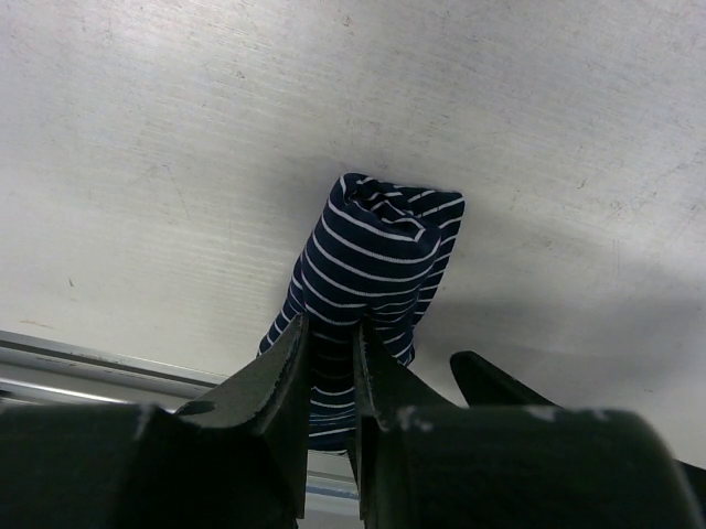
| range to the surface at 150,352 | 214 millimeters |
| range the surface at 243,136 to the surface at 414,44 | 63 millimeters |
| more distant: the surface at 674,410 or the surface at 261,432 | the surface at 674,410 |
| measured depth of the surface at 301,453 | 103 millimeters |
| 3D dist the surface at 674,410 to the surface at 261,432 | 268 millimeters |
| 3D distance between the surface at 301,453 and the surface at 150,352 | 142 millimeters |
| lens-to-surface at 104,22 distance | 127 millimeters |
